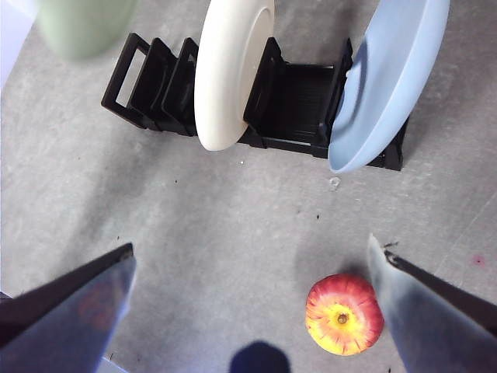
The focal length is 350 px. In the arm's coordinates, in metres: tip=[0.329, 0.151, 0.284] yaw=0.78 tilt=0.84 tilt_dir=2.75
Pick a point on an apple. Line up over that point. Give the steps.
Apple: at (344, 318)
Going straight down, the gripper lands at: (345, 297)
Offset right in the image ≈ -0.003 m
Offset up in the image ≈ -0.016 m
Image right, in the arm's axes = (cos(yaw), sin(yaw)) = (cos(0.78), sin(0.78)) = (0.711, 0.703)
Image up, in the arm's axes = (-sin(yaw), cos(yaw)) = (-0.703, 0.711)
Move = offset right × image right + offset up × image up = -0.003 × (0.711, 0.703) + (-0.016) × (-0.703, 0.711) = (0.009, -0.013) m
Goal = tip + move = (0.329, 0.151) + (0.009, -0.013) = (0.338, 0.138) m
Distance to move = √(0.009² + (-0.013)²) = 0.016 m
Already lined up (within 0.02 m)? 0.016 < 0.02, so yes
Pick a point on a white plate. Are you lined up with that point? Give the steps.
White plate: at (238, 26)
Going straight down, the gripper lands at: (345, 297)
Offset right in the image ≈ -0.051 m
Offset up in the image ≈ 0.214 m
Image right, in the arm's axes = (cos(yaw), sin(yaw)) = (cos(0.78), sin(0.78)) = (0.711, 0.703)
Image up, in the arm's axes = (-sin(yaw), cos(yaw)) = (-0.703, 0.711)
Move = offset right × image right + offset up × image up = -0.051 × (0.711, 0.703) + 0.214 × (-0.703, 0.711) = (-0.187, 0.116) m
Goal = tip + move = (0.329, 0.151) + (-0.187, 0.116) = (0.142, 0.267) m
Distance to move = √((-0.187)² + 0.116²) = 0.220 m
Lined up (within 0.02 m)? 0.220 ≥ 0.02, so no
